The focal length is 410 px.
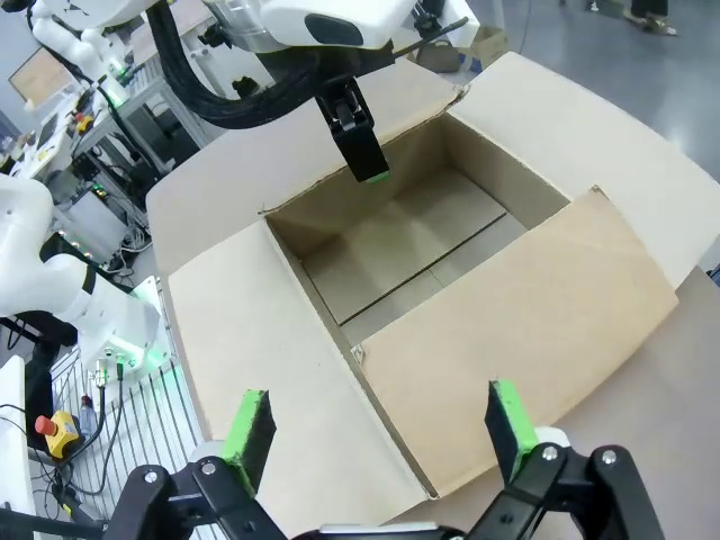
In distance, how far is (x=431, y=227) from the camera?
1.624ft

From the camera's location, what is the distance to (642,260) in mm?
255

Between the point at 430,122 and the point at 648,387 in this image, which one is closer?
the point at 648,387

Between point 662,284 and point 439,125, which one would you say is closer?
point 662,284

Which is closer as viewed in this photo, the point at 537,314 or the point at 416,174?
the point at 537,314

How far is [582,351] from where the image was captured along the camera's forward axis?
24.8cm

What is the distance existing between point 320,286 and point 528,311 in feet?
0.979

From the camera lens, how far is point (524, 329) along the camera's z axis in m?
0.266

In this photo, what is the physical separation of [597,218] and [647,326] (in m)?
0.092

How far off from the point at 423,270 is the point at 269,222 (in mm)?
190

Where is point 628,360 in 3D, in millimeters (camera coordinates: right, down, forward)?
(251, 71, 313)

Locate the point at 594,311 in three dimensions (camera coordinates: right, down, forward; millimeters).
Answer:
(169, 20, 255)

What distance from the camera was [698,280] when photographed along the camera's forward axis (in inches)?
12.20

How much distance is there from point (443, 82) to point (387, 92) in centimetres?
11.8

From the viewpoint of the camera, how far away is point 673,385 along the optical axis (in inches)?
11.00

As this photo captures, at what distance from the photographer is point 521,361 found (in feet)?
0.850

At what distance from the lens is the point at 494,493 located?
12.21 inches

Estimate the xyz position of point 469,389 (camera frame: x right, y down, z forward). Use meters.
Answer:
(0.078, 0.072, 0.264)

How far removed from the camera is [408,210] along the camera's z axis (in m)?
0.524

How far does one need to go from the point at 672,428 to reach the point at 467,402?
0.205 m

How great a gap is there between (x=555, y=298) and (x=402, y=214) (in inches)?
11.36
